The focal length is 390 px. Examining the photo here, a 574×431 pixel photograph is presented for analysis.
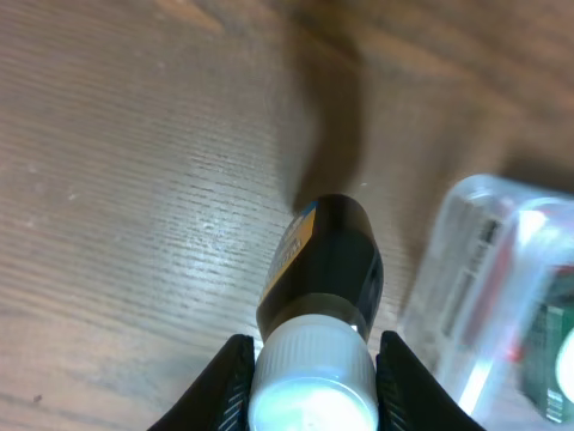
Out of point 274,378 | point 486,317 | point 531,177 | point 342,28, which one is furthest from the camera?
point 531,177

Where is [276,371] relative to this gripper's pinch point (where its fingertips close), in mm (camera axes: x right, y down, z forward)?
(-5, -4, -21)

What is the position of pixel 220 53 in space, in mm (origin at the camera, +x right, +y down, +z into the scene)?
(-32, -79, 190)

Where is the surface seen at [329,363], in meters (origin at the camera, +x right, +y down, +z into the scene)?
(0.008, 0.028, 0.073)

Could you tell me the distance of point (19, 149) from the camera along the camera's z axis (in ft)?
0.678

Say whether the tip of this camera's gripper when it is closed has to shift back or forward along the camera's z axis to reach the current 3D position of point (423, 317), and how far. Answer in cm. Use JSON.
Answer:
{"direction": "forward", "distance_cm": 10.2}

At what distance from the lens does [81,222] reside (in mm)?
219

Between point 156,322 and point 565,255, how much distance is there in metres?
0.224

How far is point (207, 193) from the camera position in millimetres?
212

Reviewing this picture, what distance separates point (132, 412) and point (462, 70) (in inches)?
11.27

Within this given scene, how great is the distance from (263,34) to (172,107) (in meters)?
0.058

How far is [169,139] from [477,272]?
160 millimetres

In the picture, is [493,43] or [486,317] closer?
[486,317]

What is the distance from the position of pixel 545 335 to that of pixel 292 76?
16.9 centimetres

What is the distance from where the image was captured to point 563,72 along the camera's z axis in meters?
0.189

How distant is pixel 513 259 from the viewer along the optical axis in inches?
5.69

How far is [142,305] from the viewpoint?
23.4cm

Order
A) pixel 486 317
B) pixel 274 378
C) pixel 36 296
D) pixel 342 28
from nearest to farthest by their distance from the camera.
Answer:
pixel 274 378 < pixel 486 317 < pixel 342 28 < pixel 36 296

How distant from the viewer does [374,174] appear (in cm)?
20.7

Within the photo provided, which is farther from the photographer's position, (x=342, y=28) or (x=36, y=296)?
(x=36, y=296)

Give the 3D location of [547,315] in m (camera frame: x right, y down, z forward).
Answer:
(0.115, 0.044, 0.165)

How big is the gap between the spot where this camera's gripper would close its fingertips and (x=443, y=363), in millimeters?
99

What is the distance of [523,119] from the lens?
197 millimetres

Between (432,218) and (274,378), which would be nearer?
(274,378)

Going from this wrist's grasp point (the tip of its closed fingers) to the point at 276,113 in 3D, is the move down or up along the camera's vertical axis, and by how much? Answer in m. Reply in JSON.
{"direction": "up", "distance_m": 0.086}

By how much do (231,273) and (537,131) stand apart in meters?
0.184

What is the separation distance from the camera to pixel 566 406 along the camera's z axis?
166 mm
